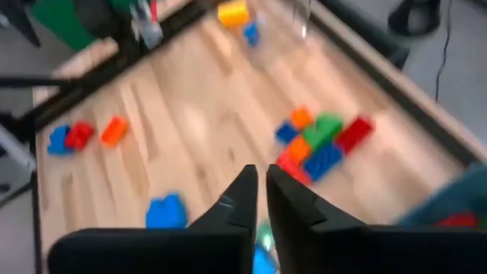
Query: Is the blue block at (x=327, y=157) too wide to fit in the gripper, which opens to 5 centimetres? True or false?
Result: false
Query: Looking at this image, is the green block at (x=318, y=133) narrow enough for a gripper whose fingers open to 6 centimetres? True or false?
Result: true
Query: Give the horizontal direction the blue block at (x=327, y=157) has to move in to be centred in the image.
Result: left
